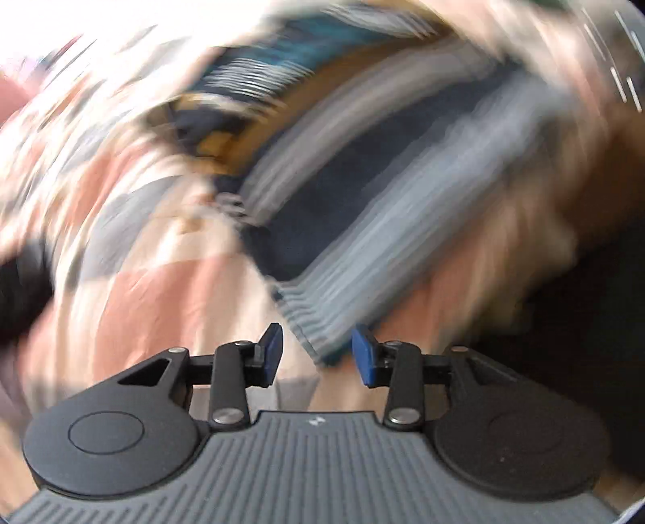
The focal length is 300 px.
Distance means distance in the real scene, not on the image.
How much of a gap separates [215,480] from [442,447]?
0.144 ft

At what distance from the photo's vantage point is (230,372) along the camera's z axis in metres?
0.080

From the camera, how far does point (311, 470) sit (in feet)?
0.147

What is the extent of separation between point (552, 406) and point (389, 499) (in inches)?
1.92

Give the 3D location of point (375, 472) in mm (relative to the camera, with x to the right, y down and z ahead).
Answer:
(10, 39, 44)

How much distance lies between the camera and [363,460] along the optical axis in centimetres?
4.7

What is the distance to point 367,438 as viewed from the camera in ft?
0.174

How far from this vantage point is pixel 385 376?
3.66 inches

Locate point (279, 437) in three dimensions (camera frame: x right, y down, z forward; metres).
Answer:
(-0.008, 0.037, 0.053)

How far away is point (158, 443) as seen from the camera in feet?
0.153

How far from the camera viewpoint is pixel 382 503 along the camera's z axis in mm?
36

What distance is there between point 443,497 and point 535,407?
0.036 meters

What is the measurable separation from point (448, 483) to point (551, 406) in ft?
0.122

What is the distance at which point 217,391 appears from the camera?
6.9cm

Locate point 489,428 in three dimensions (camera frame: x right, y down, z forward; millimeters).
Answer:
(37, 37, 50)

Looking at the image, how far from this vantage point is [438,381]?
8.3 cm

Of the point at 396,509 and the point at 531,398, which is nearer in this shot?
the point at 396,509

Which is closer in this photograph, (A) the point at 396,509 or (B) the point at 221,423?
(A) the point at 396,509

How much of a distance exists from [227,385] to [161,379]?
2.0 centimetres

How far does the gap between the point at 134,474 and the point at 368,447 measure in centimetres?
4.6
